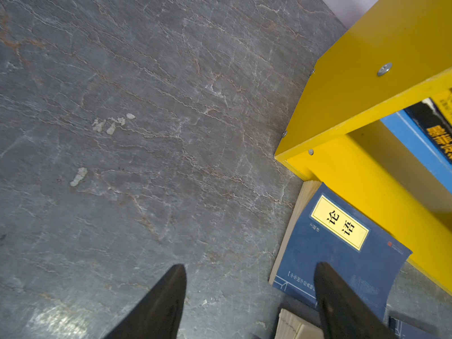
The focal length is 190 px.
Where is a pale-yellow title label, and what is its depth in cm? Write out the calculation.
Location: (328, 214)
Edges: (333, 232), (346, 214)
Apparent span = √((346 − 333)² + (232 − 214)²) = 22 px
True span ≈ 3.0 cm
Depth = focal length × true span ÷ apparent span = 190 × 3.0 ÷ 22 = 25.9 cm
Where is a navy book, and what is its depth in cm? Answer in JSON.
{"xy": [330, 233], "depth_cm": 25.0}
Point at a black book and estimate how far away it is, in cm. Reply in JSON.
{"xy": [423, 112], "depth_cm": 12.9}
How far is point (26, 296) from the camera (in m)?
0.143
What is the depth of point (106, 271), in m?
0.165
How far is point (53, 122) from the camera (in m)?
0.170
